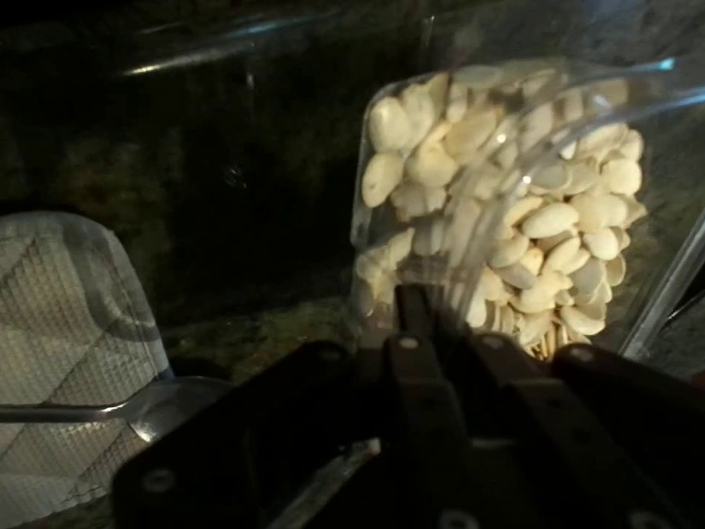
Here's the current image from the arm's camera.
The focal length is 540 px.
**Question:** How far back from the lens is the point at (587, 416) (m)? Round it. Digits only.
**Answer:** 0.10

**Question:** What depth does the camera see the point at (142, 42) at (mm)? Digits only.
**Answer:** 192

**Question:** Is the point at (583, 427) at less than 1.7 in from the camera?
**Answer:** No.

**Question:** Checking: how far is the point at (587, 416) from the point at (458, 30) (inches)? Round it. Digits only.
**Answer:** 8

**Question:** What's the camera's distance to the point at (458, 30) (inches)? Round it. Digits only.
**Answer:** 9

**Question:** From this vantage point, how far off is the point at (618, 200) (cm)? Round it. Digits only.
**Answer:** 19

